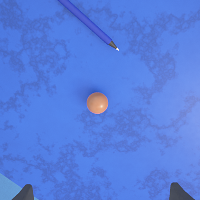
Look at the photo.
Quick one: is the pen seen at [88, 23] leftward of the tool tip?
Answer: yes
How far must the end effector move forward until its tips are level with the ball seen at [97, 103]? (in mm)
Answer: Roughly 108 mm ahead of the tips.
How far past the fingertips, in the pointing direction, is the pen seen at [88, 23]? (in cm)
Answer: About 12.4 cm.
